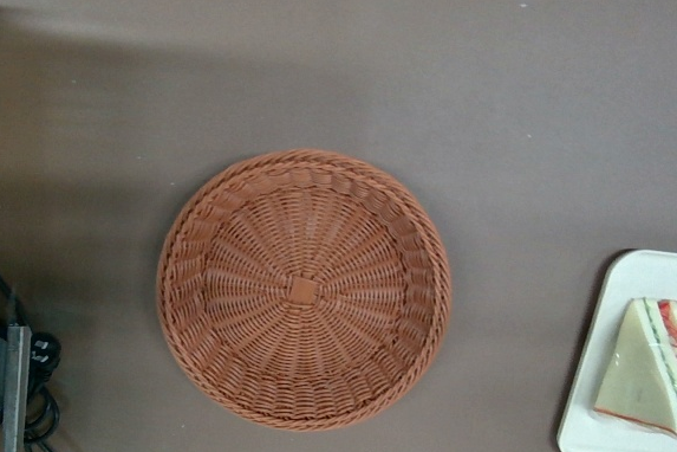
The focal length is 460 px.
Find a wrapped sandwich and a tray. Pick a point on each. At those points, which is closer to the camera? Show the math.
Wrapped sandwich: pixel (640, 369), depth ≈ 48.3 cm
Tray: pixel (613, 432), depth ≈ 55.0 cm
Comparison: 48.3 < 55.0
Closer: wrapped sandwich
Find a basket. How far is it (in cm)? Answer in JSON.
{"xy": [305, 305], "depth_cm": 50.0}
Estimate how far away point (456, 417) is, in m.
0.550
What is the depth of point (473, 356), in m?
0.530
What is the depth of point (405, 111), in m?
0.462
